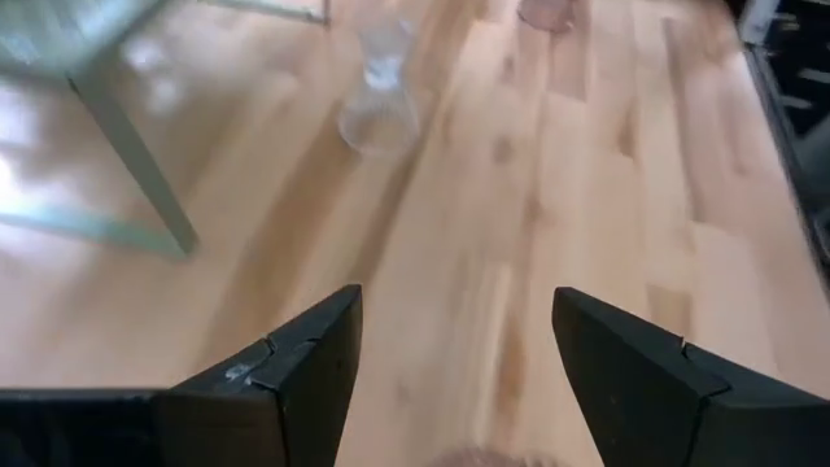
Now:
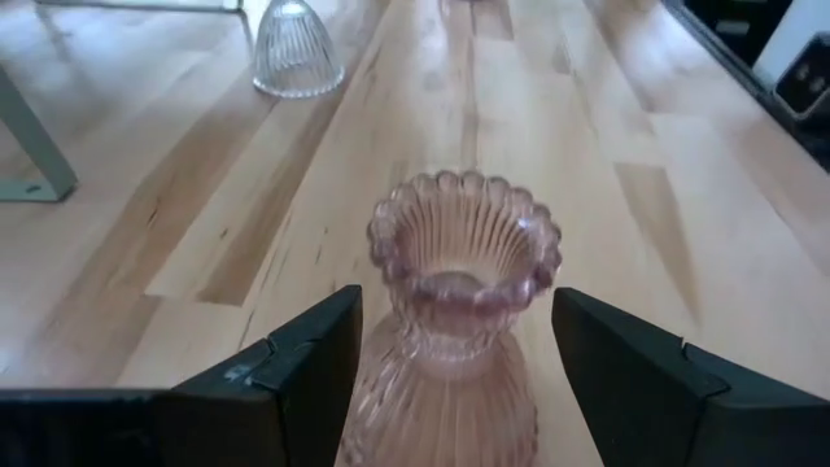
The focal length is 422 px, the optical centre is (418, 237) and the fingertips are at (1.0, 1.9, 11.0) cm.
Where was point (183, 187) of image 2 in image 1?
[282, 253]
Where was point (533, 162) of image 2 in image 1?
[578, 269]
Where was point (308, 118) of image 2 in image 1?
[385, 184]
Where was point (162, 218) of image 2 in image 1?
[267, 283]
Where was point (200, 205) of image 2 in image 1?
[296, 276]
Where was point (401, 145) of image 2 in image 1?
[466, 233]
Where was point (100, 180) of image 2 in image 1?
[215, 237]
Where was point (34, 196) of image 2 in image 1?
[164, 248]
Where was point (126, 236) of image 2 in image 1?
[239, 302]
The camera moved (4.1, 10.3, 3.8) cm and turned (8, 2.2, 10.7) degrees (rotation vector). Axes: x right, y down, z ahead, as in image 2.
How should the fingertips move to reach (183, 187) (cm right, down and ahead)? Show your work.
In image 1: (282, 253)
Lens distortion: small
Corrected for the turn = (282, 253) rotated by (-8, -2.2, -10.7) degrees = (272, 341)
Disparity in y = 341 - 187 = 154 px
Pixels from centre = 341 - 237 = 104 px
Depth = (focal length * move down - pixels from centre * move ahead) / disparity = (422 * 10.3 - 104 * 3.8) / 154 = (4346.6 - 395.2) / 154 = 3951.4 / 154 = 25.7 cm
Right of the camera = (x - centre x) * depth / focal length = (183 - 418) * 25.7 / 422 = -14.3 cm
Down from the camera = (y - centre y) * depth / focal length = (187 - 237) * 25.7 / 422 = -3.0 cm
Offset = (right, down, depth) - fingertips = (-14.3, -3.0, 25.7) - (1.0, 1.9, 11.0) = (-15.3, -4.9, 14.7) cm
Is that point where the fingertips would close? no
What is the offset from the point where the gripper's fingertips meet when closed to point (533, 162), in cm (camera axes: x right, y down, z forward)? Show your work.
In image 1: (578, 269)
Lens distortion: small
Corrected for the turn = (578, 269) rotated by (-8, -2.2, -10.7) degrees = (571, 299)
Disparity in y = 299 - 162 = 137 px
Pixels from centre = 299 - 237 = 62 px
Depth = (focal length * move down - pixels from centre * move ahead) / disparity = (422 * 10.3 - 62 * 3.8) / 137 = (4346.6 - 235.6) / 137 = 4111 / 137 = 30.0 cm
Right of the camera = (x - centre x) * depth / focal length = (533 - 418) * 30.0 / 422 = 8.2 cm
Down from the camera = (y - centre y) * depth / focal length = (162 - 237) * 30.0 / 422 = -5.3 cm
Offset = (right, down, depth) - fingertips = (8.2, -5.3, 30.0) - (1.0, 1.9, 11.0) = (7.2, -7.2, 19.0) cm
Is that point where the fingertips would close? no
